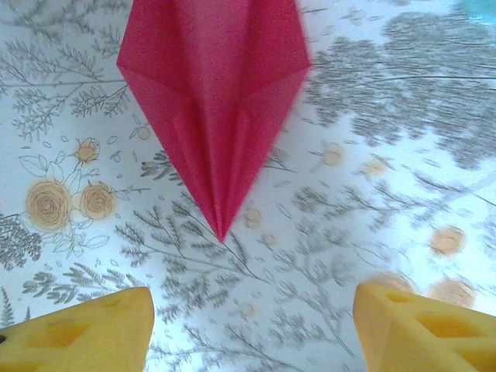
gripper translation to the plane seen at column 217, row 101 ... left 0.021 meters, up 0.039 meters, forward 0.128 meters
